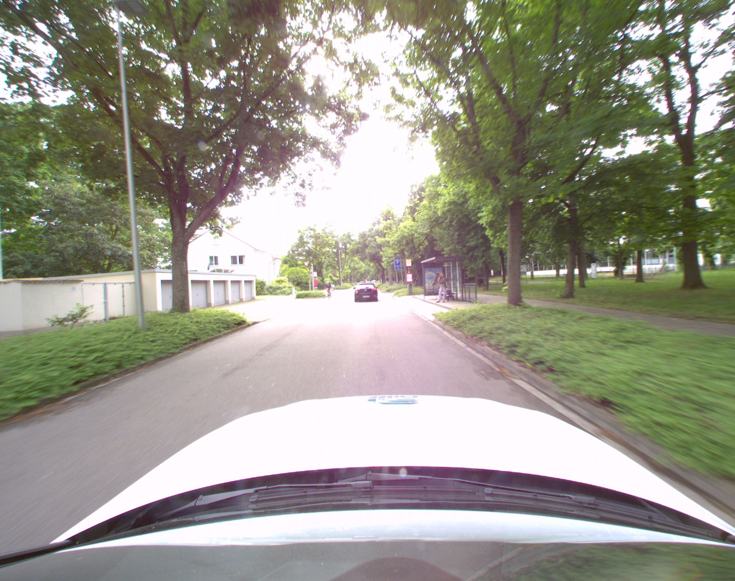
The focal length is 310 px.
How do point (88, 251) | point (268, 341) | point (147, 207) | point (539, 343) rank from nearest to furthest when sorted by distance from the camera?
point (539, 343) → point (268, 341) → point (147, 207) → point (88, 251)

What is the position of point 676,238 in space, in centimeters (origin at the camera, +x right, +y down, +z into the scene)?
(1336, -220, 1235)

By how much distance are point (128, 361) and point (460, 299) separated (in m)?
14.5

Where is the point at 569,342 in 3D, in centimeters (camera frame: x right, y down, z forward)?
(305, 76, 447)

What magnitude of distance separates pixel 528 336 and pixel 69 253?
26605mm

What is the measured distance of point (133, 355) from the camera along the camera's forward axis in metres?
6.76

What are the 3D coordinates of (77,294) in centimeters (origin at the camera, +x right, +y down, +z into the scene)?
(-1185, 11, 1364)

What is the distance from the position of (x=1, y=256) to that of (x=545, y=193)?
717 inches

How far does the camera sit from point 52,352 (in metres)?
5.80

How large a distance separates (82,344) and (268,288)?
3717 cm

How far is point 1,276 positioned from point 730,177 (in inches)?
821

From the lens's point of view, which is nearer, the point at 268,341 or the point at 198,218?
the point at 268,341

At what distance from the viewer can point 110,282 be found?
17.2 meters

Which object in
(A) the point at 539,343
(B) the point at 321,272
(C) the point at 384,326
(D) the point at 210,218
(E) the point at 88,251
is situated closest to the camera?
(A) the point at 539,343

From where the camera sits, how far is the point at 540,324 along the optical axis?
5539 millimetres

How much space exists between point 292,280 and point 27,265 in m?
44.4

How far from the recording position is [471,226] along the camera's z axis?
23037mm

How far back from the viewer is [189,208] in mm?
12607

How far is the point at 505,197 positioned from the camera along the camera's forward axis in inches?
298

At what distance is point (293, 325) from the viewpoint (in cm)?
1157

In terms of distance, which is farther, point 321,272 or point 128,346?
point 321,272

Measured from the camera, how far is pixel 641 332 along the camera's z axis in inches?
171
